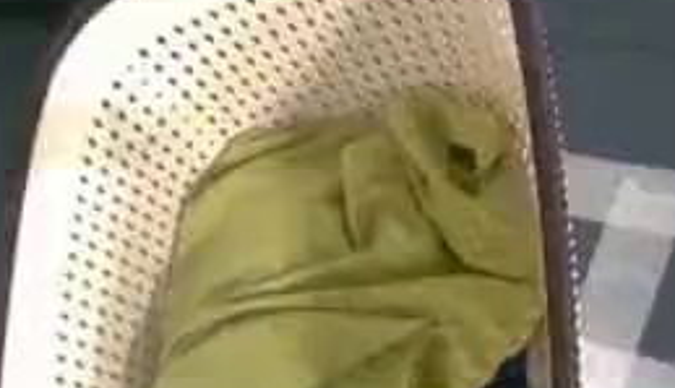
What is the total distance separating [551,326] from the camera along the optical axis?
302mm

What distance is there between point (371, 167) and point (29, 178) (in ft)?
0.64

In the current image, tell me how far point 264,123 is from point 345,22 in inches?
3.77

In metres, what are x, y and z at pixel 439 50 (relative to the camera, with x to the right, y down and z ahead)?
(0.052, -0.075, 0.482)

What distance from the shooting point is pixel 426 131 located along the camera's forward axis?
0.51 m

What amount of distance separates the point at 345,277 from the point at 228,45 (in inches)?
5.82

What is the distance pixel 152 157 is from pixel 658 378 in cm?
30.8

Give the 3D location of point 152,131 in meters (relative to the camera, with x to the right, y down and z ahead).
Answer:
(-0.114, -0.038, 0.524)

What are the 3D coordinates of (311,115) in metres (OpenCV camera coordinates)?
(-0.018, -0.047, 0.542)

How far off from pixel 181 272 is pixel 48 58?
14.1cm

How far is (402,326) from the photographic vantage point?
441mm

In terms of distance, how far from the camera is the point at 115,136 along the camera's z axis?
0.51 metres

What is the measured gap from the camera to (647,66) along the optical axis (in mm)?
515

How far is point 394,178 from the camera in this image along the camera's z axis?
50.6 centimetres

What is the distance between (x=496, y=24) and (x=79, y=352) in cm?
28.5

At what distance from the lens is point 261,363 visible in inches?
16.41

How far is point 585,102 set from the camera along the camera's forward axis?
0.52m

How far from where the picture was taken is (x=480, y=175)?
19.63 inches
